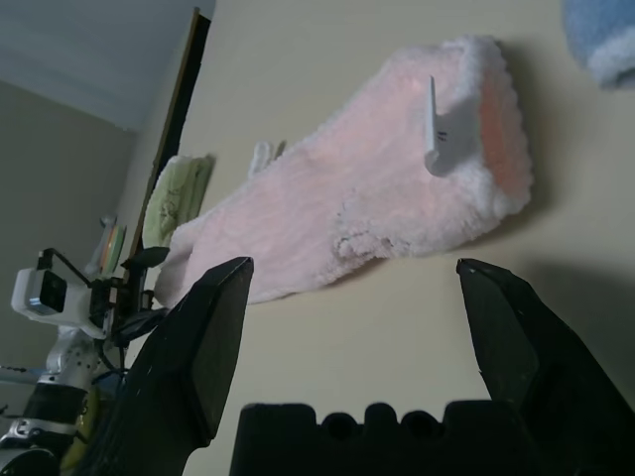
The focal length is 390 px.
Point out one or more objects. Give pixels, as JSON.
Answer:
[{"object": "white tag", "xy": [433, 130]}]

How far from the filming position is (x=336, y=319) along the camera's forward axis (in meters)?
0.220

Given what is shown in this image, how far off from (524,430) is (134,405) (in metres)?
0.065

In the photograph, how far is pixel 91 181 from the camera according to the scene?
2.110m

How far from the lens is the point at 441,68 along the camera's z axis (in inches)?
7.04

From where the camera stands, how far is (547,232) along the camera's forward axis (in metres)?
0.136

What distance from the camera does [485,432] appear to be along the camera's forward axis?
0.060 metres

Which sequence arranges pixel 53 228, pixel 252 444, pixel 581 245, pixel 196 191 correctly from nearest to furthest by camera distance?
pixel 252 444 < pixel 581 245 < pixel 196 191 < pixel 53 228

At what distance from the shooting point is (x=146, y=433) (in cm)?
6.9

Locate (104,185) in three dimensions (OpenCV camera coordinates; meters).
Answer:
(-1.142, -0.290, 2.144)

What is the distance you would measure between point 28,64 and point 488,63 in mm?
2252

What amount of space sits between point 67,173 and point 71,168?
0.033 m

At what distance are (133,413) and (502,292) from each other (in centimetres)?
8.4

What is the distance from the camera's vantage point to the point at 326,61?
1.101 ft

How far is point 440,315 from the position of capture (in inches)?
6.42

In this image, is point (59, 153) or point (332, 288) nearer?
point (332, 288)

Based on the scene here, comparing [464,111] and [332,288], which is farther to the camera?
[332,288]

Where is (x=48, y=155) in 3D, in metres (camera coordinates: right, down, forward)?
(-1.353, -0.428, 1.991)
